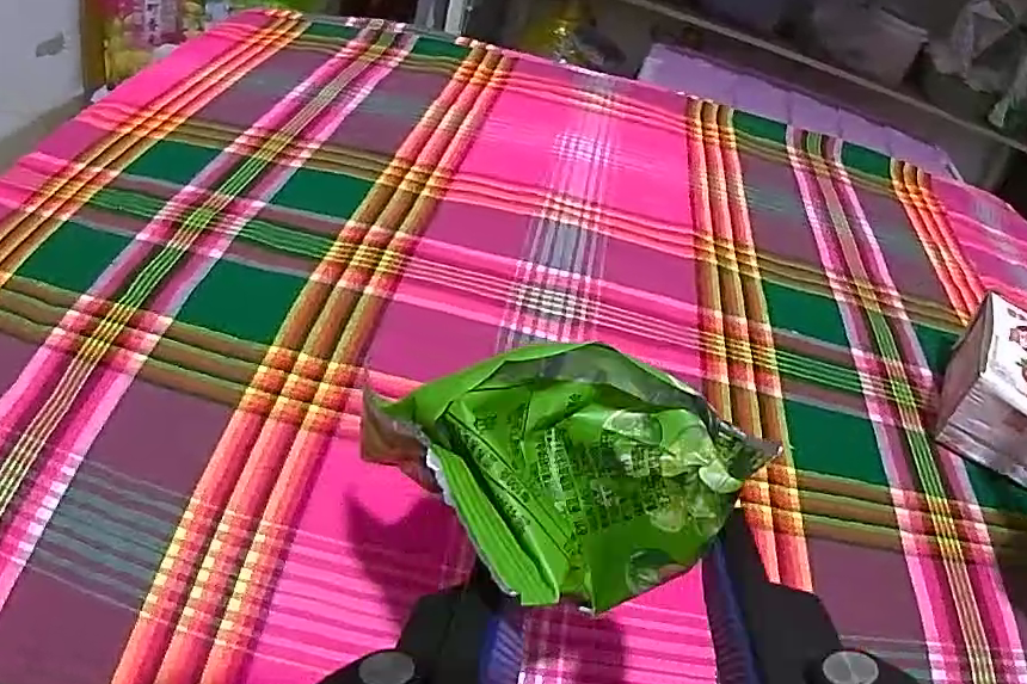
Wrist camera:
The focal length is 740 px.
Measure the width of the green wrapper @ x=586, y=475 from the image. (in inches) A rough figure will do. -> approximately 2 in
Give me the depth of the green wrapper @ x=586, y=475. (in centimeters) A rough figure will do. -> approximately 10 cm
